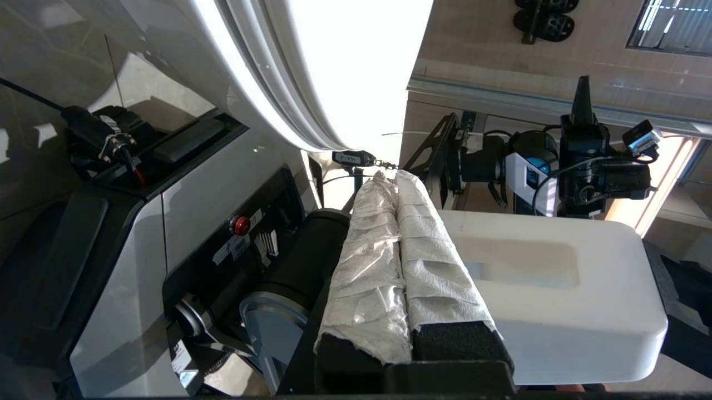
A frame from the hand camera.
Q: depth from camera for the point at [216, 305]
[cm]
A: 59 centimeters.
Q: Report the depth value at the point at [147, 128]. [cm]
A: 49 centimeters.
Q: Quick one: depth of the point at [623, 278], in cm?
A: 31 centimeters.
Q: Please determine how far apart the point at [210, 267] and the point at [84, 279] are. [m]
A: 0.16 meters.
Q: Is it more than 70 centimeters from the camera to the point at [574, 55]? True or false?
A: True.
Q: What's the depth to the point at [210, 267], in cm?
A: 50 centimeters.
